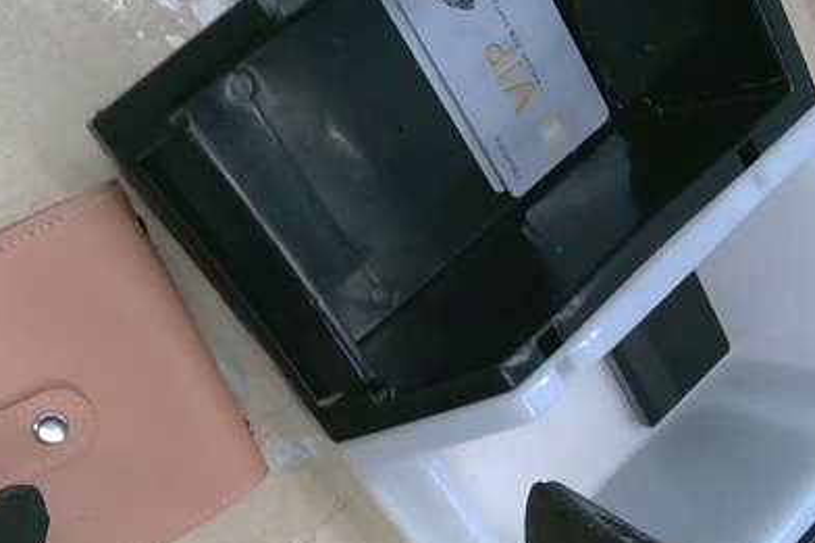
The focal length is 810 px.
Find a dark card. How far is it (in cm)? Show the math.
Location: (670, 348)
Endpoints: (626, 394), (713, 311)
Span in the image = sqrt((713 - 626)**2 + (394 - 311)**2) = 120 px
Actual span ~ 4.9 cm
Depth = focal length * actual span / span in the image = 810 * 4.9 / 120 = 33.1 cm
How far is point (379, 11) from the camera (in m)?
0.267
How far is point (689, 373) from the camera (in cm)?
32.8
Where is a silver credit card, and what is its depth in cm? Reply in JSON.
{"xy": [493, 46], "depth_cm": 28.6}
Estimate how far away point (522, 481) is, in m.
0.313
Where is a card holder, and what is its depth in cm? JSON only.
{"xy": [69, 390], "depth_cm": 22.8}
